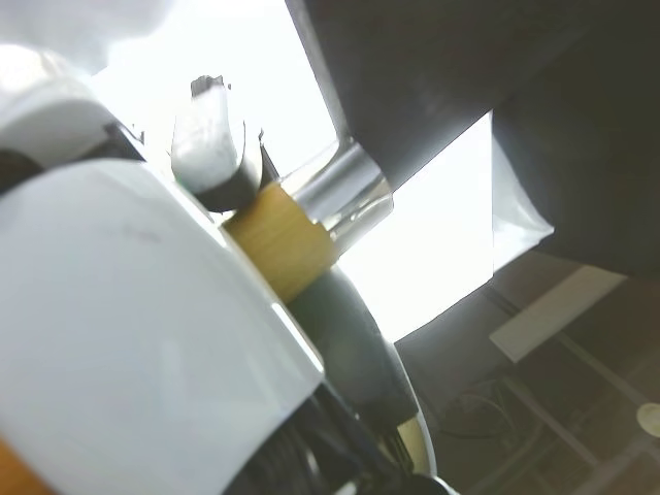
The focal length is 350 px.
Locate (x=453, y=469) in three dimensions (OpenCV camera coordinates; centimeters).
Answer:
(61.7, 108.5, 188.7)

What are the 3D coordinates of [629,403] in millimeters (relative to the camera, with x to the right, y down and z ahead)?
(1433, 636, 1657)

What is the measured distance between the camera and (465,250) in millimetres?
652

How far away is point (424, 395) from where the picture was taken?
188.6cm

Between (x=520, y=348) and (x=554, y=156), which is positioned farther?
(x=520, y=348)

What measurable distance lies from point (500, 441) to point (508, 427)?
9.4 cm

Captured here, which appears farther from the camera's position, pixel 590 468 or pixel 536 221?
pixel 590 468

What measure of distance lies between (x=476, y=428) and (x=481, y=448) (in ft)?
0.379

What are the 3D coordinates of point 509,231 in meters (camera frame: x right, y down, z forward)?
(0.318, -0.087, 0.648)

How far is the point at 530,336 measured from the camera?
1.753m

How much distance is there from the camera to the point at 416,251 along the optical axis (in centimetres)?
61.0

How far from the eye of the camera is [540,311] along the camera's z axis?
1.749m

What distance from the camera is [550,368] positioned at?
179.1 centimetres

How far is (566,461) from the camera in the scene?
1.673 m

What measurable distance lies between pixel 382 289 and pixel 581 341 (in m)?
1.653

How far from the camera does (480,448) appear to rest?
1.872m

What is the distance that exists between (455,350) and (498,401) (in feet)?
1.243

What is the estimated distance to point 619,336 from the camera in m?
1.729

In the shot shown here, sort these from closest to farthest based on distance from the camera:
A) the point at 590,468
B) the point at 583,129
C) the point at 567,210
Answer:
the point at 583,129
the point at 567,210
the point at 590,468

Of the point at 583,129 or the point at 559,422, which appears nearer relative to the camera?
the point at 583,129

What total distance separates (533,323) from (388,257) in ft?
4.908

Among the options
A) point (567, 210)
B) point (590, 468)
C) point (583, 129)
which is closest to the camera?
point (583, 129)

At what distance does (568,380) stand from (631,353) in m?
0.336
